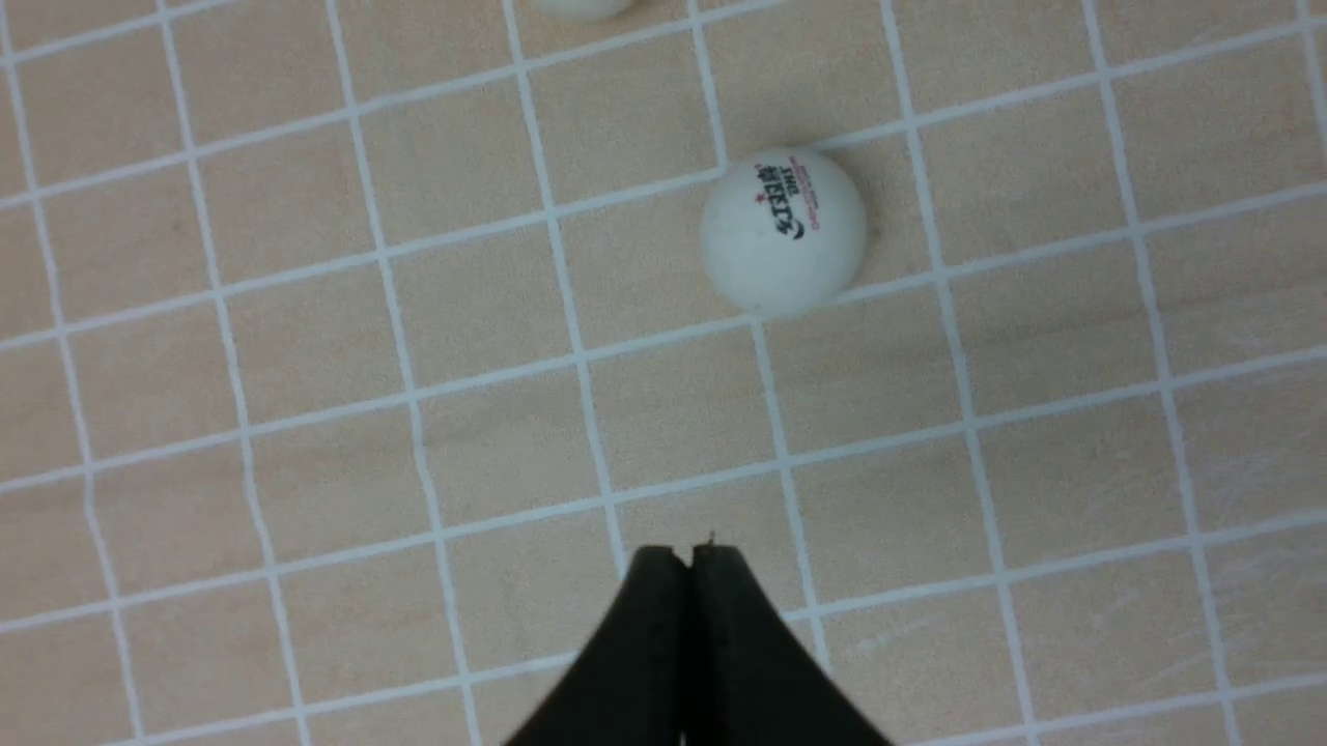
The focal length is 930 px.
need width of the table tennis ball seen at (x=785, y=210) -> roughly 3.7 cm
